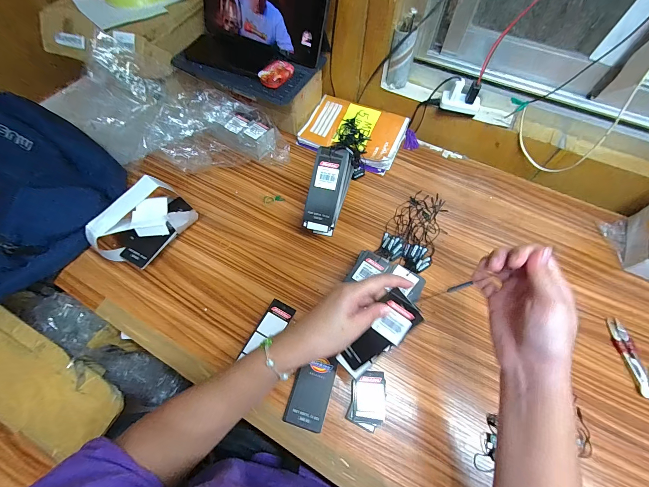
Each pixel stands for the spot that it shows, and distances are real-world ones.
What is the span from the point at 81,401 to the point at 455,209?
0.66m

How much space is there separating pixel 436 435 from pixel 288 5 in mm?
729

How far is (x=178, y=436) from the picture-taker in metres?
0.28

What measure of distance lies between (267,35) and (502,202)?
56.0 centimetres

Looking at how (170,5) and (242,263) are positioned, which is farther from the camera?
(170,5)

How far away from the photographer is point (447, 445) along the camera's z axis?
0.37m

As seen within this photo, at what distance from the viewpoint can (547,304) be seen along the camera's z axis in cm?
23.5

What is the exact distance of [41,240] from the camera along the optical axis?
1.439 feet

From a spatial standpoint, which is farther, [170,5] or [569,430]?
[170,5]

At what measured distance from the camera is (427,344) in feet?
1.40

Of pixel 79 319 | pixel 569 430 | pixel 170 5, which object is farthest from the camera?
pixel 170 5

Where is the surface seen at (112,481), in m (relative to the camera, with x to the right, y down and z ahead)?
(-0.182, 0.204, 0.244)

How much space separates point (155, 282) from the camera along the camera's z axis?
46.5 centimetres

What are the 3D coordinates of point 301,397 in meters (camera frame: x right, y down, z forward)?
(-0.031, 0.207, 0.384)

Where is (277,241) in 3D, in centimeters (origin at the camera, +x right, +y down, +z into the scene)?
(-8.3, -0.4, 50.7)

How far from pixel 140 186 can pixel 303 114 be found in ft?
1.16

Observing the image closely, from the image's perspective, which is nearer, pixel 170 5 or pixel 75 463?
pixel 75 463

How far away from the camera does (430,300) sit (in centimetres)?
45.3

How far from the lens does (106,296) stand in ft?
1.50

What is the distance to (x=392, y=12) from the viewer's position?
1.574 feet

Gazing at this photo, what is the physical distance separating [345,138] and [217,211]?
0.30 meters

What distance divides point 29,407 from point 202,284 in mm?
264

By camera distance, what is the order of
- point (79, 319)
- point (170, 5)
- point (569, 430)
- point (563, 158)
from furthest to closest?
1. point (170, 5)
2. point (563, 158)
3. point (79, 319)
4. point (569, 430)
